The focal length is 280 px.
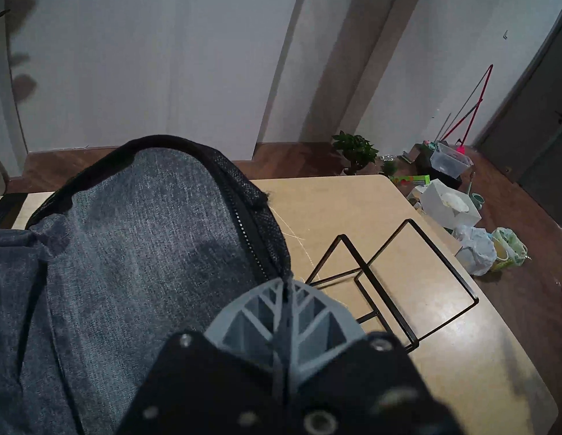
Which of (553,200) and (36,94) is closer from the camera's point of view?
(36,94)

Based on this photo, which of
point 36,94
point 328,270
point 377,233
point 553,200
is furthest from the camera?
point 553,200

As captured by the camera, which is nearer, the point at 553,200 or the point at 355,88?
the point at 355,88

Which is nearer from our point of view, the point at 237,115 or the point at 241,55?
the point at 241,55

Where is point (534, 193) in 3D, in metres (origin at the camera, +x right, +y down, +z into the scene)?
(3.140, -0.270, 2.976)

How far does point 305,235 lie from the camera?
45.0 centimetres

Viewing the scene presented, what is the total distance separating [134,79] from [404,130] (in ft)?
6.74

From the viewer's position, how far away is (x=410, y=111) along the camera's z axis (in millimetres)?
2128

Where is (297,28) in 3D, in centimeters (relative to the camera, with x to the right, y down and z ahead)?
(9.1, -107.7, 147.9)

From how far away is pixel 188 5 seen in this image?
1.04 meters

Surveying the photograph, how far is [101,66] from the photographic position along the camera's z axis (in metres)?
1.22

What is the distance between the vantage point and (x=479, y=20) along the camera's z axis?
167.5cm

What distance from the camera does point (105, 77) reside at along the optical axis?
4.145ft

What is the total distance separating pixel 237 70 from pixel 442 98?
1829mm

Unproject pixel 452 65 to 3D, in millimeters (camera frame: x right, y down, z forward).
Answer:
(1333, -1183, 1932)

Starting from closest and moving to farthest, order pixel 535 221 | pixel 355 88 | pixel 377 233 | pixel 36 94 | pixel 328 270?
pixel 328 270 → pixel 377 233 → pixel 36 94 → pixel 355 88 → pixel 535 221

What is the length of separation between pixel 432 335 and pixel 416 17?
1.88 meters

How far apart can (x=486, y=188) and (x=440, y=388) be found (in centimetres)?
308.9

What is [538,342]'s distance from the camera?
1.45m

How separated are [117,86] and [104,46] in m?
0.21

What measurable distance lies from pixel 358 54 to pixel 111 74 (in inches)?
59.11

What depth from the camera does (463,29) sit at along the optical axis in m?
1.69

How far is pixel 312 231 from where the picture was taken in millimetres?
461
